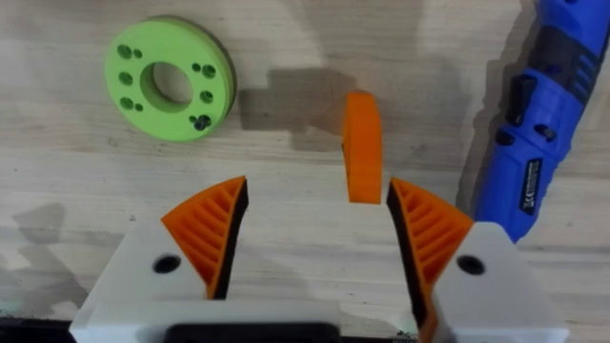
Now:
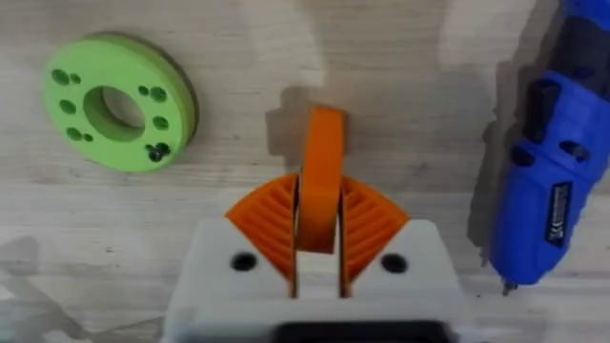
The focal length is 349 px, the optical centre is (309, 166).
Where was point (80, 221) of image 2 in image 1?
[110, 189]
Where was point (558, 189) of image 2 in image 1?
[531, 164]
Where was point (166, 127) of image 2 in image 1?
[210, 101]
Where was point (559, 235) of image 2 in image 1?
[531, 205]
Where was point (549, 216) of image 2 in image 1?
[523, 188]
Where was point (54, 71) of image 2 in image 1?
[120, 46]
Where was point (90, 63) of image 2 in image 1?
[152, 41]
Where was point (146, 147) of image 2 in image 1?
[190, 118]
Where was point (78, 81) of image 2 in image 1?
[140, 56]
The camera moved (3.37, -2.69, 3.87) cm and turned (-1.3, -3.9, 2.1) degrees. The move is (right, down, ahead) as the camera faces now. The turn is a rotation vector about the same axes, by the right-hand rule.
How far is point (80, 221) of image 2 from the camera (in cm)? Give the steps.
In image 1: (110, 189)
Lens distortion: small
Without the rotation = (110, 189) rotated by (1.3, 3.9, -2.1) degrees = (141, 187)
Disparity in x = 141 − 80 = 61 px
Pixels from centre = 141 − 309 = -168 px
Depth = (focal length × move right − pixels from centre × move ahead) / disparity = (349 × 3.37 − (-168) × 3.87) / 61 = (1176.13 − (-650.16)) / 61 = 1826.29 / 61 = 29.9 cm
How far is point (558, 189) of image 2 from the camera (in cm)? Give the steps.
In image 1: (531, 164)
Lens distortion: small
Without the rotation = (531, 164) rotated by (1.3, 3.9, -2.1) degrees = (566, 147)
Disparity in y = 147 − 189 = -42 px
Pixels from centre = 147 − 166 = -19 px
Depth = (focal length × move down − pixels from centre × move ahead) / disparity = (349 × (-2.69) − (-19) × 3.87) / (-42) = (-938.81 − (-73.53)) / (-42) = -865.28 / (-42) = 20.6 cm
